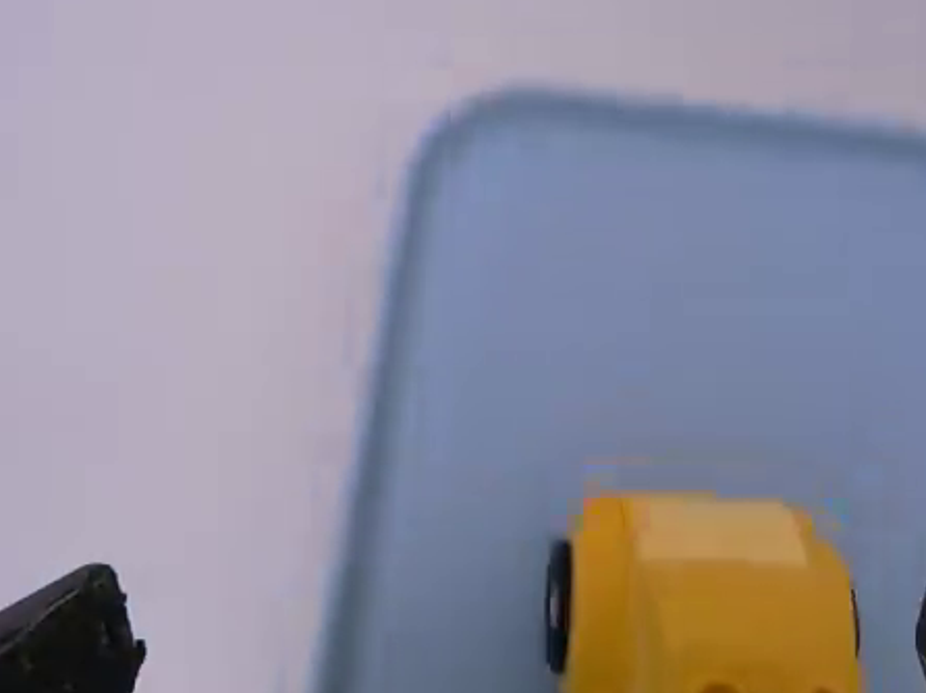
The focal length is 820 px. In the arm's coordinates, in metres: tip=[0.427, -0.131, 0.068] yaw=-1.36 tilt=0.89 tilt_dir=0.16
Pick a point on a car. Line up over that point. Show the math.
Car: at (723, 652)
Spot straight below the gripper: (504, 646)
Error right in the picture: about 0.035 m
Error up in the picture: about -0.003 m
Picture right, in the arm's axes = (cos(yaw), sin(yaw)) = (cos(-1.36), sin(-1.36)) = (0.209, -0.978)
Picture up, in the arm's axes = (-sin(yaw), cos(yaw)) = (0.978, 0.209)
Move = error right * picture right + error up * picture up = 0.035 * (0.209, -0.978) + (-0.003) * (0.978, 0.209) = (0.004, -0.035) m
New position = tip + move = (0.427, -0.131) + (0.004, -0.035) = (0.431, -0.166) m
Length of the move = sqrt(0.004^2 + (-0.035)^2) = 0.035 m
Already lined up (within 0.02 m)? 0.035 >= 0.02, so no
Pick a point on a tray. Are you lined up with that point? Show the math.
Tray: at (686, 279)
Spot straight below the gripper: (504, 646)
Error right in the picture: about 0.050 m
Error up in the picture: about 0.095 m
Picture right, in the arm's axes = (cos(yaw), sin(yaw)) = (cos(-1.36), sin(-1.36)) = (0.209, -0.978)
Picture up, in the arm's axes = (-sin(yaw), cos(yaw)) = (0.978, 0.209)
Move = error right * picture right + error up * picture up = 0.050 * (0.209, -0.978) + 0.095 * (0.978, 0.209) = (0.103, -0.029) m
New position = tip + move = (0.427, -0.131) + (0.103, -0.029) = (0.530, -0.160) m
Length of the move = sqrt(0.103^2 + (-0.029)^2) = 0.107 m
Lined up (within 0.02 m)? 0.107 >= 0.02, so no
